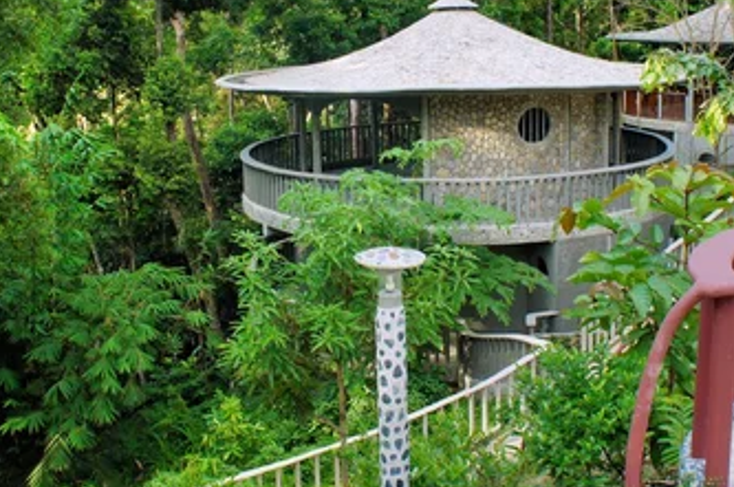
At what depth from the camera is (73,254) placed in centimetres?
1471

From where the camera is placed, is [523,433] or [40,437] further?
[40,437]

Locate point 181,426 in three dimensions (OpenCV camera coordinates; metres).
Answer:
(-2.42, 2.38, 13.66)

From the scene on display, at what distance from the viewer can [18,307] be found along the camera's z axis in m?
13.3

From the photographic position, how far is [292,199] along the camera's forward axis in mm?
10695

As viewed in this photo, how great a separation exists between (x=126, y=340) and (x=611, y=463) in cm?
861

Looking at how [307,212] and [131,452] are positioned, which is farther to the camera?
[131,452]

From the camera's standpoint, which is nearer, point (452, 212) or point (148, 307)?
point (452, 212)

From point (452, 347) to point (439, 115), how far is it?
4.48 m

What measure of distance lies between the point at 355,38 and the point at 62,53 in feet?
23.3

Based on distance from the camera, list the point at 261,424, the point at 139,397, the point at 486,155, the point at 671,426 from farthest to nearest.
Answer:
the point at 486,155 > the point at 139,397 > the point at 261,424 > the point at 671,426

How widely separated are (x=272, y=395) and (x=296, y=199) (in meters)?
2.06

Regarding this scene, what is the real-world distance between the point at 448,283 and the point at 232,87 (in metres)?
7.97

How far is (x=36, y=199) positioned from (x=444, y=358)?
18.6ft

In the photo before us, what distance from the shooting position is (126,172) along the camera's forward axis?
830 inches

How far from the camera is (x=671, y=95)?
82.5 feet

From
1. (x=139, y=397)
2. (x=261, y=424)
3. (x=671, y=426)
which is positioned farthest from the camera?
(x=139, y=397)

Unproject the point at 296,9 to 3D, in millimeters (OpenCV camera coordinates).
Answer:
(-1562, -5172, 22453)

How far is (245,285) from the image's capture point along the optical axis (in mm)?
9389

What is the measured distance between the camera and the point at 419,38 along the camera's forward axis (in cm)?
1721

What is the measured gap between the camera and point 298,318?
9287mm

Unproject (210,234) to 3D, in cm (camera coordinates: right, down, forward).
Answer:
(-301, -18, 1986)

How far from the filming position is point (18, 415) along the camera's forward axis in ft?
44.5
